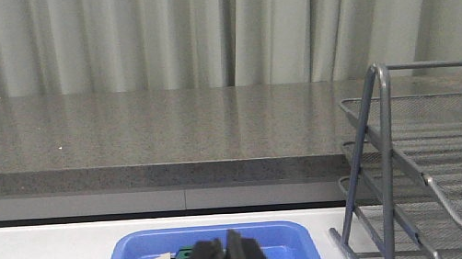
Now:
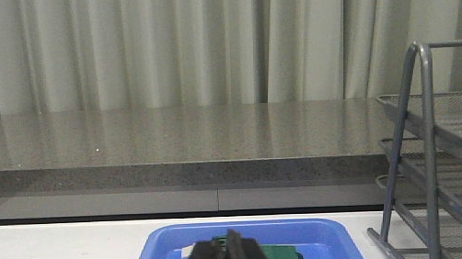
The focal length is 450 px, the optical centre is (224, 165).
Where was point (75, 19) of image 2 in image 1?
out of view
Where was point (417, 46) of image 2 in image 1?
[376, 68]
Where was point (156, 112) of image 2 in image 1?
[122, 98]
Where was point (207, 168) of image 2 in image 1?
[173, 169]
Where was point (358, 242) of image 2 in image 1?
[320, 244]
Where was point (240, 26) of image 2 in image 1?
[206, 8]
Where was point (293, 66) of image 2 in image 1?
[260, 49]
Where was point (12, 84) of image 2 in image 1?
out of view
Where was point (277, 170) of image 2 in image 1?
[243, 170]
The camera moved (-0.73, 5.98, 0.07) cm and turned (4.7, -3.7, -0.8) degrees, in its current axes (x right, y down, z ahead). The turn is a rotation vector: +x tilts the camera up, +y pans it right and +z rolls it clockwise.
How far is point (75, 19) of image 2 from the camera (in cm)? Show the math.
In image 1: out of view, so can't triangulate
Depth by eye ≈ 124.4 cm
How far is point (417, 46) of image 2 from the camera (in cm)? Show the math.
In image 1: (376, 68)
Lens distortion: small
Without the rotation = (376, 68) rotated by (-4.7, 3.7, 0.8) degrees = (408, 107)
Shift in y = 107 − 46 = 61 px
Pixels from centre = 107 − 165 = -58 px
Depth = (focal length × move down − pixels from centre × move ahead) ÷ shift = (450 × 5.98 − (-58) × 0.07) ÷ 61 = (2691 − (-4.06)) ÷ 61 = 2695.06 ÷ 61 = 44.2 cm
